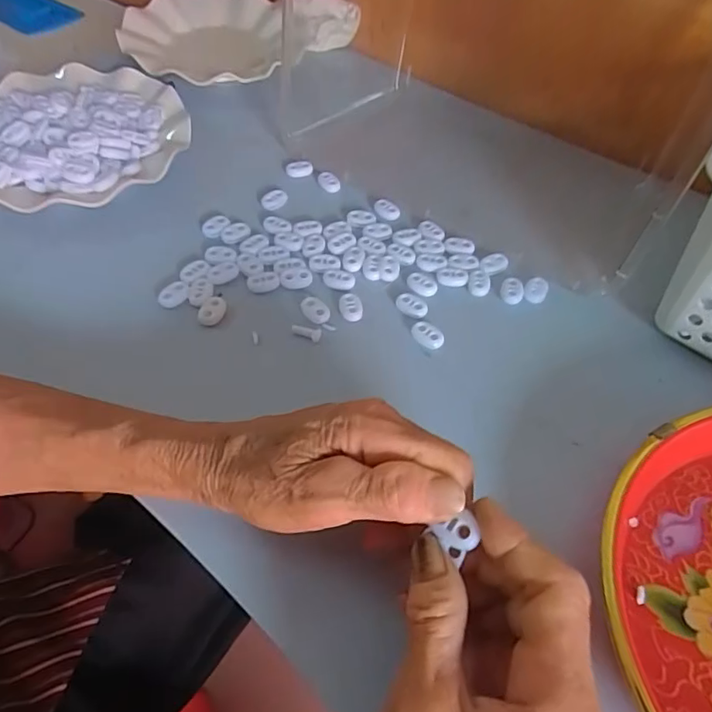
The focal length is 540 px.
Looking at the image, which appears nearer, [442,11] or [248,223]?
[248,223]

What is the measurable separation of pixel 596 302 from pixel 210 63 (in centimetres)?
43.0

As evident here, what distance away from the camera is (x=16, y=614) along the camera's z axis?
38.1 centimetres

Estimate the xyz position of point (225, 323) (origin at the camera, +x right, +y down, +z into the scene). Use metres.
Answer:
(-0.084, -0.021, 0.347)

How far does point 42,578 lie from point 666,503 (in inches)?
16.93

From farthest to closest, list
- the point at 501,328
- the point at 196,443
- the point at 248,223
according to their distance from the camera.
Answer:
1. the point at 248,223
2. the point at 501,328
3. the point at 196,443

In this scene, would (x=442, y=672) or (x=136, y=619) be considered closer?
(x=442, y=672)

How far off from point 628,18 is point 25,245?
1.523ft

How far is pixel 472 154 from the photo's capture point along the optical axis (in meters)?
0.491

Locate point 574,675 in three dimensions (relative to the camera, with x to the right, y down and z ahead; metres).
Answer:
(0.069, 0.100, 0.168)

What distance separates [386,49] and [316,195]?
254mm

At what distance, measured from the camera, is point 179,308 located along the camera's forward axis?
1.164 ft

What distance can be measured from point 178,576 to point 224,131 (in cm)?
39.5

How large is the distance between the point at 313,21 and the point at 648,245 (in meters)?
0.422

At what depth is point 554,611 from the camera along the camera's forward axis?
0.178 m

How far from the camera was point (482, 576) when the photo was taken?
8.18 inches

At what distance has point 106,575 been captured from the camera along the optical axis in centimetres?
42.2

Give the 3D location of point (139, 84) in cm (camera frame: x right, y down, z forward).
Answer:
(-19.2, -24.1, 47.6)

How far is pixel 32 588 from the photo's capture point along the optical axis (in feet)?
1.318

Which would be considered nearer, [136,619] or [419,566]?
[419,566]

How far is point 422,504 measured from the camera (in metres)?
0.203

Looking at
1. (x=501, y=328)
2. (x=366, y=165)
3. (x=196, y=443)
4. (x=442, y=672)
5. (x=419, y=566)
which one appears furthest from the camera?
(x=366, y=165)

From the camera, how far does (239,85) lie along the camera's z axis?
0.511 metres
